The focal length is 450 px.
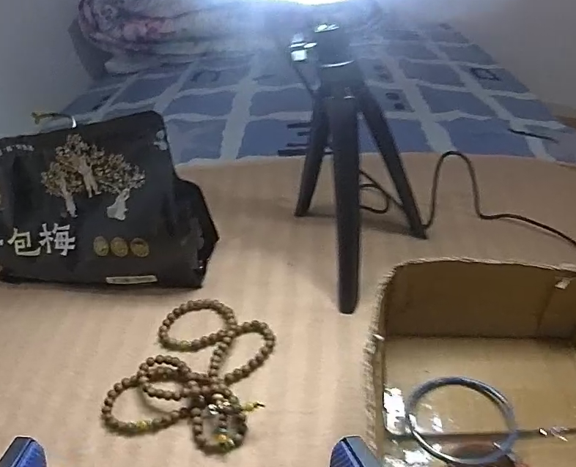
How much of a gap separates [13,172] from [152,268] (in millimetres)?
153

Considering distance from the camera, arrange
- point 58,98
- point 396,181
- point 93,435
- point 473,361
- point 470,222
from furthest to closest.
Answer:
1. point 58,98
2. point 470,222
3. point 396,181
4. point 473,361
5. point 93,435

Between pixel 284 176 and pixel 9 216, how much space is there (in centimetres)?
29.0

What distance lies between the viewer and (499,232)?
0.403 m

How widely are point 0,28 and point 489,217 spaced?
0.908 meters

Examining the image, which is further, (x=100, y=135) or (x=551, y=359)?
(x=100, y=135)

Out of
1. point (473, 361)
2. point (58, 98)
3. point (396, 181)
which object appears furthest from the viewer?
point (58, 98)

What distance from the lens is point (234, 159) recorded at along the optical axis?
577 millimetres

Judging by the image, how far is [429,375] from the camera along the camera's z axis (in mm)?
273

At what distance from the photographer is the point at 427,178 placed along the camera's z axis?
0.485 meters

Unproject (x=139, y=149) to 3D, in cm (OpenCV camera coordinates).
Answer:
(-10.5, -6.4, 31.6)

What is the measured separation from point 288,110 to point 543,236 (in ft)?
1.450

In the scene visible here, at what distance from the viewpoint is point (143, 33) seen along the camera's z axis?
98.6 cm

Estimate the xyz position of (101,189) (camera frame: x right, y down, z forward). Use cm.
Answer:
(-14.6, -3.9, 33.7)

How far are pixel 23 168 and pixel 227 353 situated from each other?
0.233 metres

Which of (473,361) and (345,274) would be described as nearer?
(473,361)

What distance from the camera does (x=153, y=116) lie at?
0.301 meters

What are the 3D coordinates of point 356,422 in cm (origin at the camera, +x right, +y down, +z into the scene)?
(4.6, 11.3, 25.8)

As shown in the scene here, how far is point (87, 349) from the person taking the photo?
1.041 ft

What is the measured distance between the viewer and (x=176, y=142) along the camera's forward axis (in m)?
0.631

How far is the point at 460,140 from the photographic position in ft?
1.914

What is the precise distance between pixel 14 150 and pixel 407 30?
1180 millimetres

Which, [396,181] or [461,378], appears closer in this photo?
[461,378]
